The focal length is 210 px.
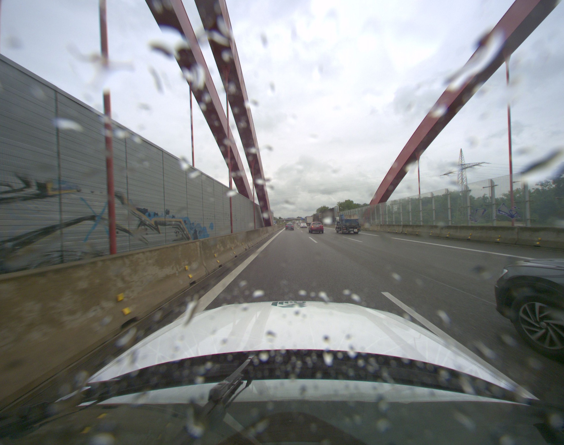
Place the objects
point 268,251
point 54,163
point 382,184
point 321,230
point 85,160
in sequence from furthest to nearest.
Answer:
point 382,184, point 321,230, point 268,251, point 85,160, point 54,163

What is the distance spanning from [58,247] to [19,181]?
1452mm

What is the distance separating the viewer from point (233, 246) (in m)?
9.32

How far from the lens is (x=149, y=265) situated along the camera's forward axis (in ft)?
12.4

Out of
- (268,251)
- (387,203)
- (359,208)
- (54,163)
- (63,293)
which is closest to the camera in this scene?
(63,293)

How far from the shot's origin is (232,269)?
22.7 feet

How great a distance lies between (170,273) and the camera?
445 cm

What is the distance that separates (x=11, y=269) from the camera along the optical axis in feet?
12.8

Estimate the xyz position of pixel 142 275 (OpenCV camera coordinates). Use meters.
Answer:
(-2.43, 0.91, 3.57)

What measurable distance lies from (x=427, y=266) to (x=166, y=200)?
10.2 metres

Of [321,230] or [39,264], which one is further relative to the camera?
[321,230]

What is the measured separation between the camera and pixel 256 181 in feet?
93.5

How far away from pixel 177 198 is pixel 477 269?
38.3 ft

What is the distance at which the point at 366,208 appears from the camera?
38.1 meters

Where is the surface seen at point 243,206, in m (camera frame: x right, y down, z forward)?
(-4.81, -1.60, 24.06)

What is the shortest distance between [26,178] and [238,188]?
2577cm

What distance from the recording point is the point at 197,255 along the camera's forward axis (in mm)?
5757

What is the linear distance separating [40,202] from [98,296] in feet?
11.2

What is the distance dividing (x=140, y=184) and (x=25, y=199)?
332cm

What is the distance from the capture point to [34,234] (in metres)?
4.23

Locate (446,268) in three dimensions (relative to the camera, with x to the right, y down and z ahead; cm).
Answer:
(501, 147, 659)

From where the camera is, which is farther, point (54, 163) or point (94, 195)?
point (94, 195)

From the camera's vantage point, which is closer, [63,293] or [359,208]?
[63,293]
